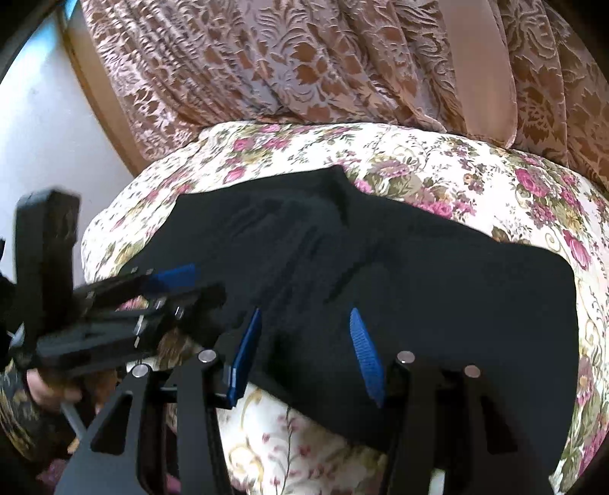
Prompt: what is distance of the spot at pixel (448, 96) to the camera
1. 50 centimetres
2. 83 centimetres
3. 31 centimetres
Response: 3. 31 centimetres

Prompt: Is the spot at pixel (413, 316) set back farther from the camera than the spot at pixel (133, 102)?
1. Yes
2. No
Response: 2. No

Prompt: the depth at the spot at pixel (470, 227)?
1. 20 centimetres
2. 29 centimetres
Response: 1. 20 centimetres

